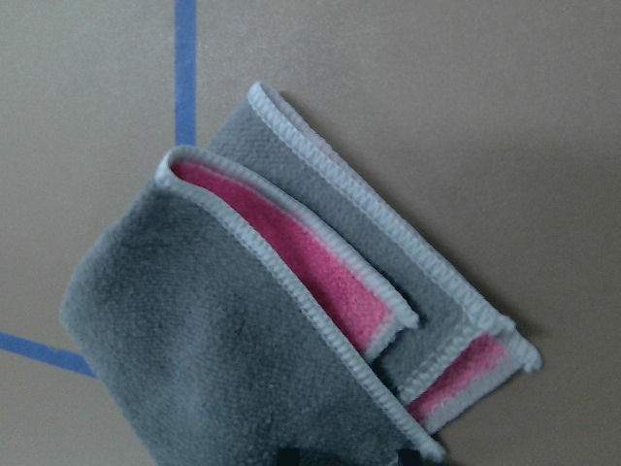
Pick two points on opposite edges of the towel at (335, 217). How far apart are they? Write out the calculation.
True size ≈ 12.3 cm
Edges: (240, 105), (484, 394)
Size in the image = √((484 - 240)² + (394 - 105)²) = 378 px
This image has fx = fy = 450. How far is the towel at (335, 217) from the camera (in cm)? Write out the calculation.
Depth = focal length × true size / size in the image = 450 × 12.3 / 378 = 14.6 cm
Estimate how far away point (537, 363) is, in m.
0.132
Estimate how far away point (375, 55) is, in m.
0.145
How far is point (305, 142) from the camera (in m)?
0.143
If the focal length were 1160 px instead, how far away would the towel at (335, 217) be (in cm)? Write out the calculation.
Depth = focal length × true size / size in the image = 1160 × 12.3 / 378 = 37.7 cm
